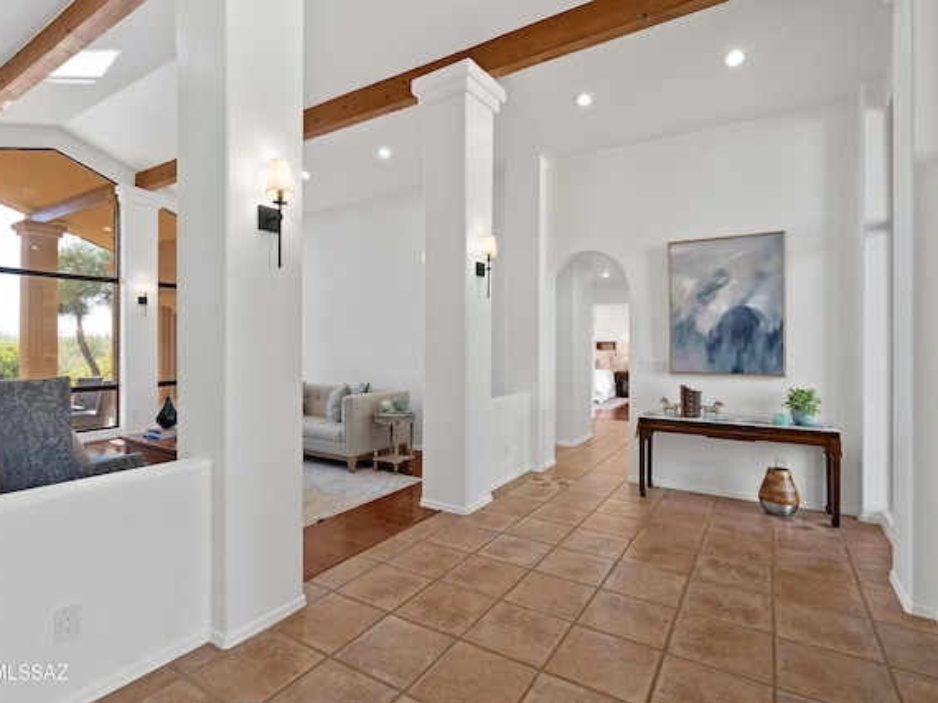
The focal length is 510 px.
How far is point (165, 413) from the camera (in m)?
4.719
